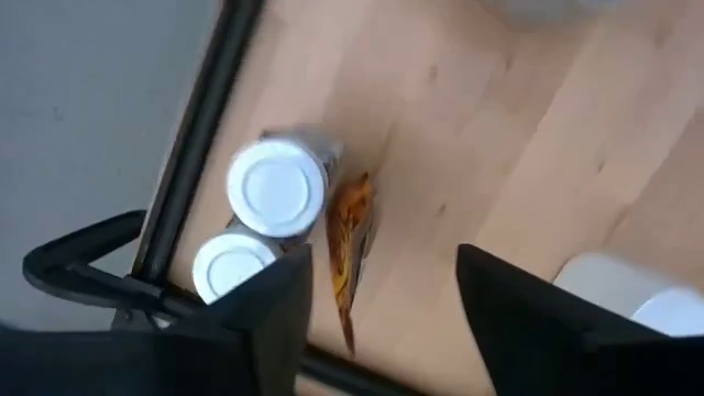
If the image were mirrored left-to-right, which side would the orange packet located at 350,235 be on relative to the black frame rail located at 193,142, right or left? left
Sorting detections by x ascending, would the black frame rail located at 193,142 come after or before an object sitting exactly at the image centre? before
